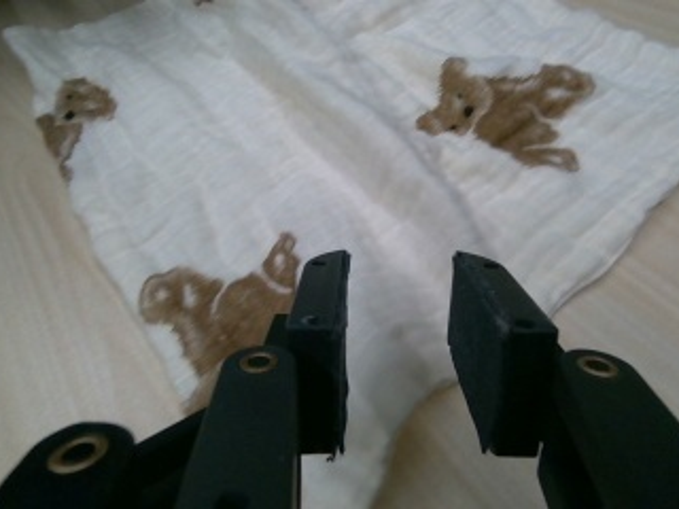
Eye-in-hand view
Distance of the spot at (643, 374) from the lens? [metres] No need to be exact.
It's about 0.14m away.
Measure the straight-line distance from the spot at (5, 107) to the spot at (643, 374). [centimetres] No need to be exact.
Just about 31cm.
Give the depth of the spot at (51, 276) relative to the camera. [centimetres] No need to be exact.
Looks like 18cm.
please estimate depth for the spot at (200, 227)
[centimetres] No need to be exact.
The camera is 19cm from the spot at (200, 227).
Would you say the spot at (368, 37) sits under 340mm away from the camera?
Yes
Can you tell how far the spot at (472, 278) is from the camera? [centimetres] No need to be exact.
About 9cm from the camera.
